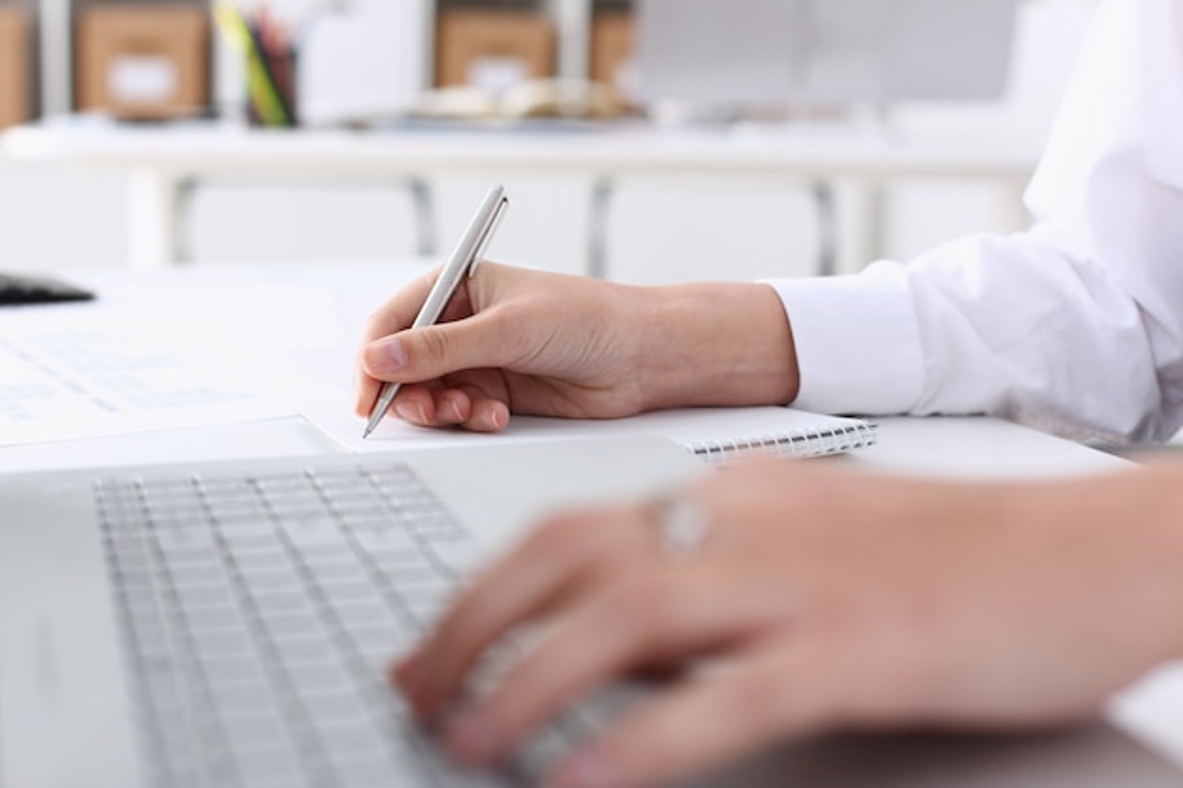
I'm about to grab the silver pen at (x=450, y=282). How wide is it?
0.9cm
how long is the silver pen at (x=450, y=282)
12.7cm
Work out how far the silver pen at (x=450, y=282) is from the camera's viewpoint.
112.3cm
